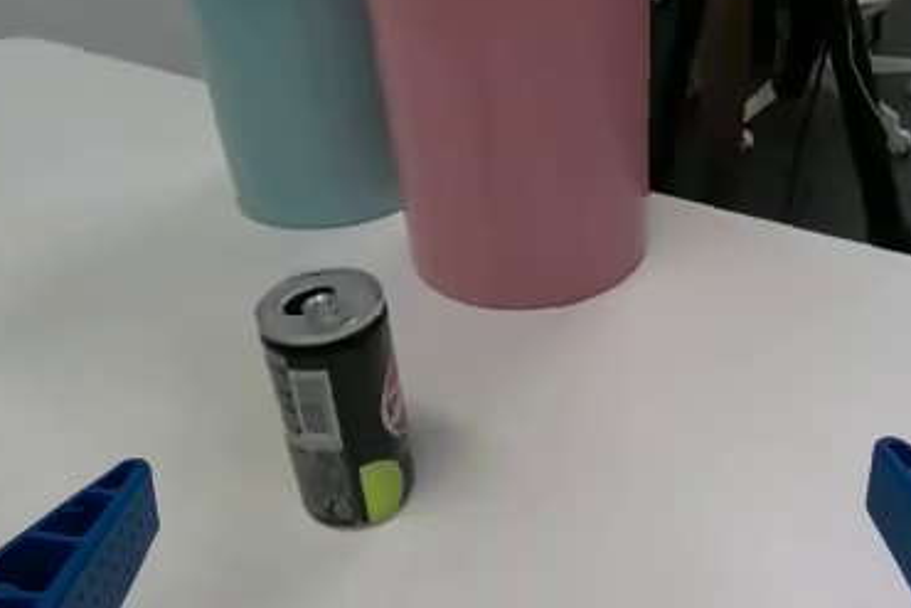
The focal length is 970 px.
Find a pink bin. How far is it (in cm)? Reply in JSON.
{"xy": [515, 80], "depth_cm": 48.5}
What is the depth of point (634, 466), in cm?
44.0
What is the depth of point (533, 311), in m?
0.55
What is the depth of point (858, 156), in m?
1.09
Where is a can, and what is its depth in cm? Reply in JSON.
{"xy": [336, 400], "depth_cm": 38.5}
